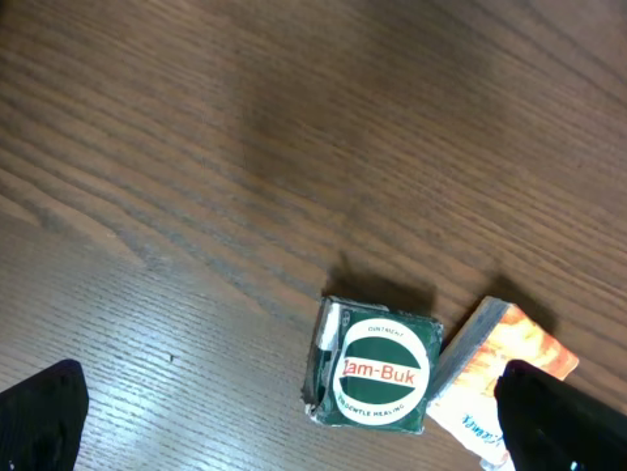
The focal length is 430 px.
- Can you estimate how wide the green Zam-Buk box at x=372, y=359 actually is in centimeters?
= 6.2
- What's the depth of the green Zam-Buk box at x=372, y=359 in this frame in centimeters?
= 21.4
